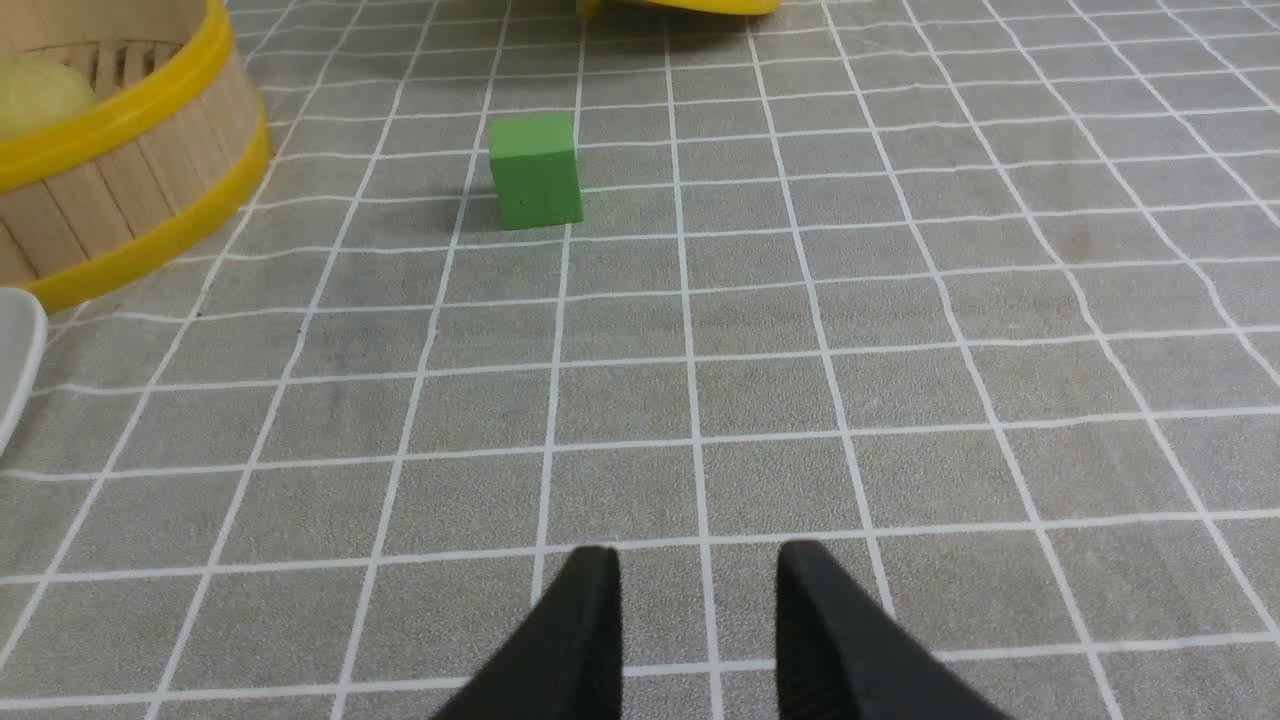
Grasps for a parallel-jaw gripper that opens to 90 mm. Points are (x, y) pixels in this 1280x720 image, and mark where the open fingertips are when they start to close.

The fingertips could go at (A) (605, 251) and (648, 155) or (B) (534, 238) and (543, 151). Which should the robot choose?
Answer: B

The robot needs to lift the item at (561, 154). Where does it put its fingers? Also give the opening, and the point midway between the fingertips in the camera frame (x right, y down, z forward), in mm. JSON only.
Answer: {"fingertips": [[476, 199], [604, 186]], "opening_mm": 55, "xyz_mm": [-51, -79, 391]}

